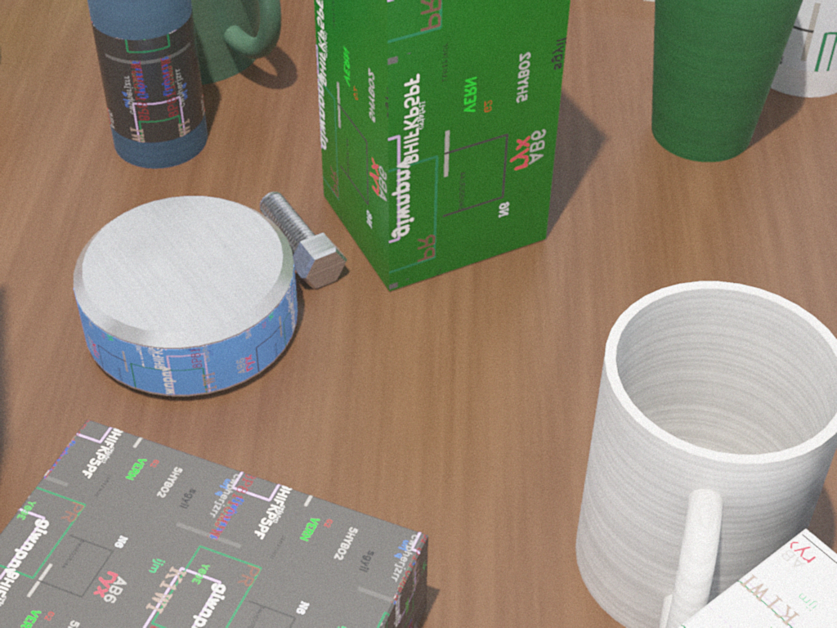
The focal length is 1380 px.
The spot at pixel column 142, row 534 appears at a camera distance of 43.2 cm.
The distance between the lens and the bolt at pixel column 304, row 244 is 56.4 cm.
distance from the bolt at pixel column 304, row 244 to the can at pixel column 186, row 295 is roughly 6.4 cm
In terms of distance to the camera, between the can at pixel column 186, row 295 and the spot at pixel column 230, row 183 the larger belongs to the spot at pixel column 230, row 183.
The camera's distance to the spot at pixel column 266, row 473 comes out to 50.4 cm.
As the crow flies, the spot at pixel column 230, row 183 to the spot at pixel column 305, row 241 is 7.3 cm.
